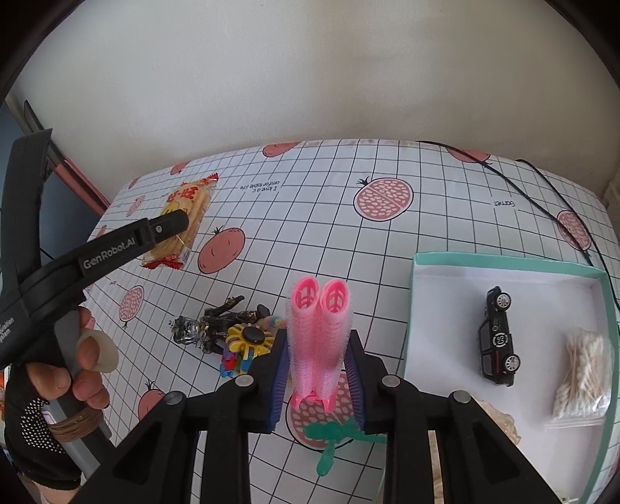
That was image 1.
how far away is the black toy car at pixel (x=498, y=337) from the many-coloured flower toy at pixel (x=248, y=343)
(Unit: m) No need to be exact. 0.17 metres
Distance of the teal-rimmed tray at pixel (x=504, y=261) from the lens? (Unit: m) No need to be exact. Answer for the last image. 0.14 metres
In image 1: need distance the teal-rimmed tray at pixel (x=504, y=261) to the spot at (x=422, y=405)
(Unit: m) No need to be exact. 0.15 metres
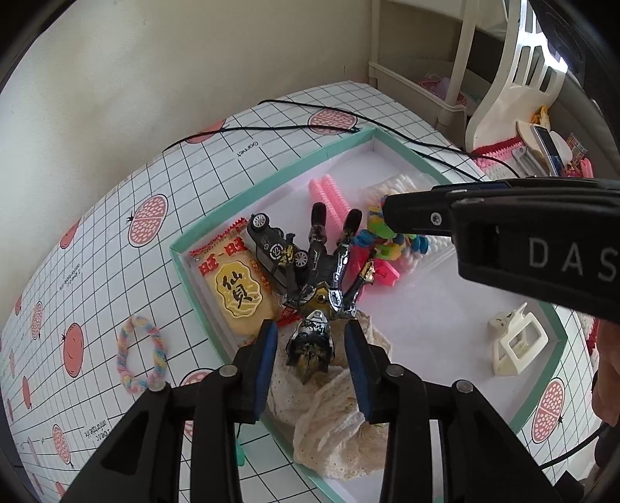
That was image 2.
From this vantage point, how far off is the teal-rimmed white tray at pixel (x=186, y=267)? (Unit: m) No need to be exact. 0.18 metres
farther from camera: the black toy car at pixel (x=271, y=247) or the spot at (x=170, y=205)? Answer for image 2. The spot at (x=170, y=205)
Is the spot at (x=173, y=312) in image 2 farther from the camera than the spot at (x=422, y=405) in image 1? Yes
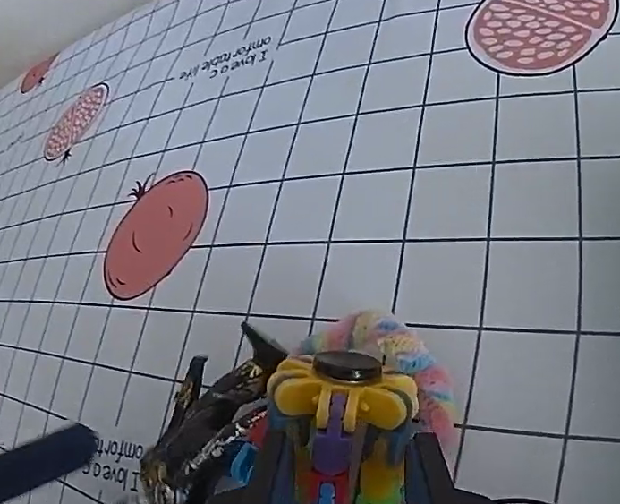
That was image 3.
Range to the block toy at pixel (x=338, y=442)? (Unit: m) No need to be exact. 0.12 metres
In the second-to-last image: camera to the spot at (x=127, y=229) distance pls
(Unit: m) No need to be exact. 0.23 metres
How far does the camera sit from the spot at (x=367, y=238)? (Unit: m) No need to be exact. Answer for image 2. 0.14 metres
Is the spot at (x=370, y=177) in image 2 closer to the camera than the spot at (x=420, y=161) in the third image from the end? Yes
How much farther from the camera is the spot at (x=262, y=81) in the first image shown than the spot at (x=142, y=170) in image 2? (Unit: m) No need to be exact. 0.06 metres
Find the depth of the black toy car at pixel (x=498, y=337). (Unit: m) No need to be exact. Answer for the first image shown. 0.12 metres
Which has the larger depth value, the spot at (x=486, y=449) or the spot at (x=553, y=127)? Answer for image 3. The spot at (x=553, y=127)
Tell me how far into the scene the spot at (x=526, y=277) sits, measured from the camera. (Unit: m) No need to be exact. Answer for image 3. 0.15 metres
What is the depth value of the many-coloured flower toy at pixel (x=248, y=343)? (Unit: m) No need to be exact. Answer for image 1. 0.15 metres
